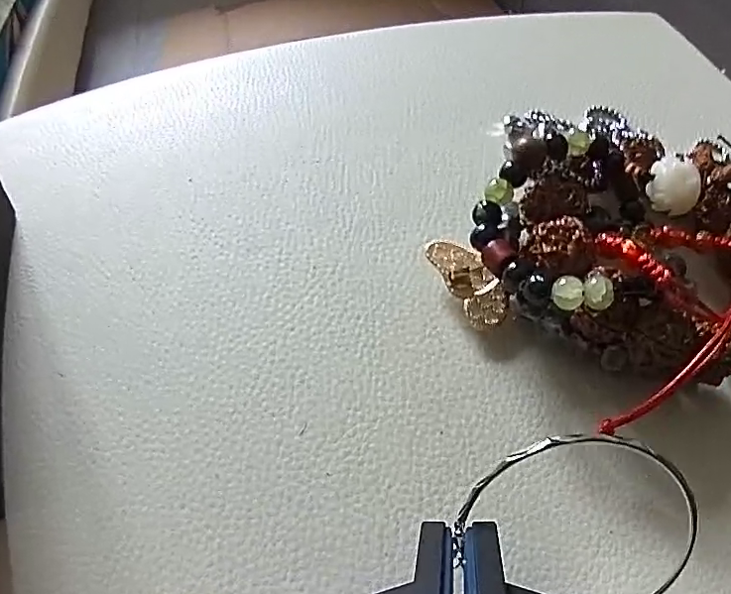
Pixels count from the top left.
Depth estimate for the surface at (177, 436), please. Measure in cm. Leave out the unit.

14.6

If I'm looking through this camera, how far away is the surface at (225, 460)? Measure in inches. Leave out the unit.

5.6

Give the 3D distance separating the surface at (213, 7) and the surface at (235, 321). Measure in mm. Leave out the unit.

1237

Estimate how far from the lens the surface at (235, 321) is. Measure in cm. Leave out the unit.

16.6

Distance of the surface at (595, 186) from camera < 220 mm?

Yes.

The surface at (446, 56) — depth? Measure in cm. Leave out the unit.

24.5

